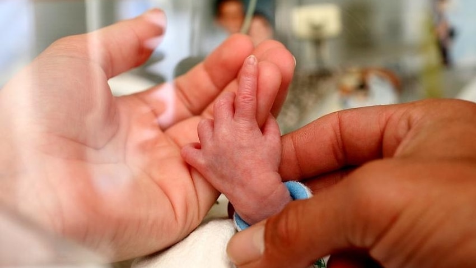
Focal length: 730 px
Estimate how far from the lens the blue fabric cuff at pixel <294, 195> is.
The blue fabric cuff at pixel <294, 195> appears at a camera distance of 27.6cm.
